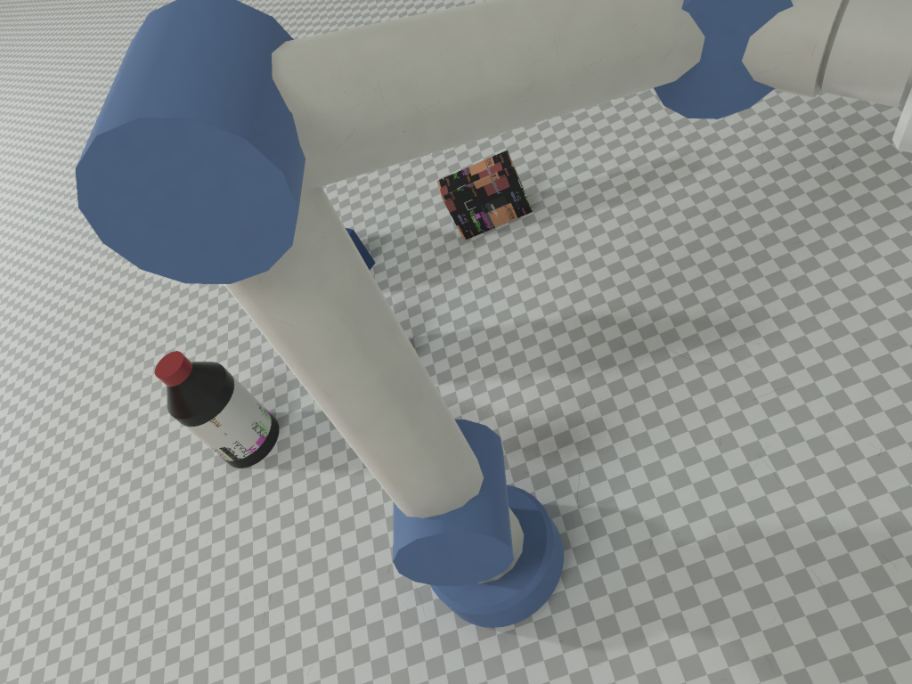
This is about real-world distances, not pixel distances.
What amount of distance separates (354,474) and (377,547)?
0.08m

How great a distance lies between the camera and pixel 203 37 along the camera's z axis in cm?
29.6

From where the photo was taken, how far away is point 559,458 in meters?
0.65

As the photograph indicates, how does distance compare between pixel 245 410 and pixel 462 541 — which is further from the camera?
pixel 245 410

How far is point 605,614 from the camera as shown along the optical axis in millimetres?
563

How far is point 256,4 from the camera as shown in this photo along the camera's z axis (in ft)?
4.95

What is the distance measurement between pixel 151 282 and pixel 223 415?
1.323 ft

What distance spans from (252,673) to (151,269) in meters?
0.44

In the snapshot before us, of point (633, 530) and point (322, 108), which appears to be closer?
point (322, 108)

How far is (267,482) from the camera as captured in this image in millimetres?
761

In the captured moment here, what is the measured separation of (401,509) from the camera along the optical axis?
1.677ft

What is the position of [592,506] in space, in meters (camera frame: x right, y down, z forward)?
(0.106, 0.127, 0.617)

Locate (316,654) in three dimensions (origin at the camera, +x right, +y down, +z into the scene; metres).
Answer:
(-0.110, 0.247, 0.630)

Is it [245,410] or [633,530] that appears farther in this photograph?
[245,410]

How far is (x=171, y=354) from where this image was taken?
0.72 meters

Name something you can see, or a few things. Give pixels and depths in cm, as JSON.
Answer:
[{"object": "box", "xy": [484, 195], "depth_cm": 82.5}]

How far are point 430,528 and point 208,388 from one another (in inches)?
12.38

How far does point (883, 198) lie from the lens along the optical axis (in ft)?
2.26
